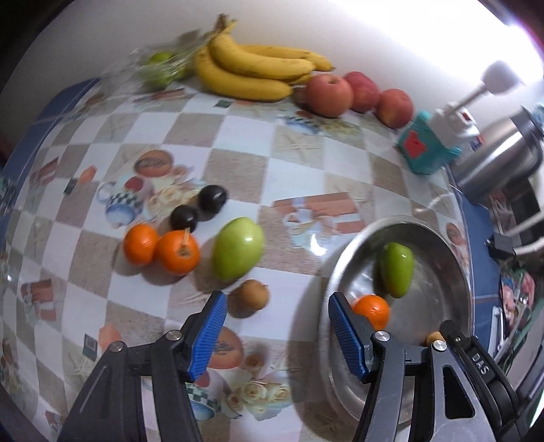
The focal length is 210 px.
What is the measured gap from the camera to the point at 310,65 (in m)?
0.222

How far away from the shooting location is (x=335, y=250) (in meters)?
0.200

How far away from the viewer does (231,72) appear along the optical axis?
0.224 meters

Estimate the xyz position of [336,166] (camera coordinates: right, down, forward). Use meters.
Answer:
(0.074, -0.088, 0.235)

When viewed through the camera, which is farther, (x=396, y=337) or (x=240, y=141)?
(x=240, y=141)

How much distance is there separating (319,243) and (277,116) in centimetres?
18.0

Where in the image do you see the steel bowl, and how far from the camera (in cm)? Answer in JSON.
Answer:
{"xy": [439, 289], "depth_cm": 20.8}

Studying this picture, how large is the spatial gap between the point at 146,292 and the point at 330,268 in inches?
6.77

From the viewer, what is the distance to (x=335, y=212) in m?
0.214

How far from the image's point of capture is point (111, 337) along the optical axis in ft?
0.435

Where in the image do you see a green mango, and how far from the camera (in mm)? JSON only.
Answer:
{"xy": [238, 250], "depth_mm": 150}

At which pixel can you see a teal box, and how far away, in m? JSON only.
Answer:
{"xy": [425, 150], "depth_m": 0.231}

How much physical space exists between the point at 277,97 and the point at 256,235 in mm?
218

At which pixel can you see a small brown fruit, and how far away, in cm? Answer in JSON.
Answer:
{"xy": [252, 295], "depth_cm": 15.3}

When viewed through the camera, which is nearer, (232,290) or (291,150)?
(232,290)

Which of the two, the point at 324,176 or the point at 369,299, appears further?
the point at 324,176

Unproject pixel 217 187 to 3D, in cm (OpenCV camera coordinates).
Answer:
(-5.1, -4.5, 17.5)

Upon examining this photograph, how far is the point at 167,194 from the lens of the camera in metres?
0.187

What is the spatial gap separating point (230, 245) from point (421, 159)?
0.993 feet

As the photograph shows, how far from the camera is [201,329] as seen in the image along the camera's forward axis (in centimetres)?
7.9

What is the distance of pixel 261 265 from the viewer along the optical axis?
0.601 feet

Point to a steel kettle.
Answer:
(500, 163)
